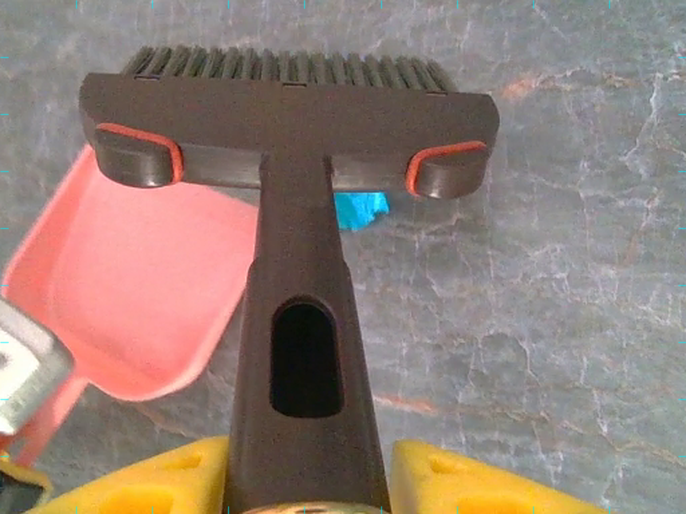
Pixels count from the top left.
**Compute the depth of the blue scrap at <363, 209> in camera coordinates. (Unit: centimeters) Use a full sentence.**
In camera coordinates, the blue scrap at <363, 209> has a depth of 27.0 cm.

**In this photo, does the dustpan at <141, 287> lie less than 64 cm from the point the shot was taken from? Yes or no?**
Yes

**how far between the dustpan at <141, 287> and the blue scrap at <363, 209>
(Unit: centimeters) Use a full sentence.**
The segment joining the dustpan at <141, 287> and the blue scrap at <363, 209> has a length of 14.8 cm.

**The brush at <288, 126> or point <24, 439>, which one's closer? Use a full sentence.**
Measured from the camera, the closer of point <24, 439> and the brush at <288, 126> is the brush at <288, 126>.

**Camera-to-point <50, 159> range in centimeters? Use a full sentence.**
Point <50, 159> sits 35.2 cm from the camera.

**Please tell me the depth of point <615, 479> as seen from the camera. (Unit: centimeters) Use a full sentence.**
Relative to the camera, point <615, 479> sits at a depth of 23.3 cm.

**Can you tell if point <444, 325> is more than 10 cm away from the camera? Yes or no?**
Yes

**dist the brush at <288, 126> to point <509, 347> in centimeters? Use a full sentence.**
The distance of the brush at <288, 126> from point <509, 347> is about 15.6 cm.

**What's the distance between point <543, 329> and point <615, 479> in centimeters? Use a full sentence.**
The vector from point <543, 329> to point <615, 479> has a length of 7.1 cm.

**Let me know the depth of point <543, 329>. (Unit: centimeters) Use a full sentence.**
Seen from the camera, point <543, 329> lies at a depth of 25.1 cm.

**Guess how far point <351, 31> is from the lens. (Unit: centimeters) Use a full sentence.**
Measured from the camera, point <351, 31> is 30.3 cm away.

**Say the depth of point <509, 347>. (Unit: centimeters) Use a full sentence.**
The range from the camera to point <509, 347> is 25.3 cm.

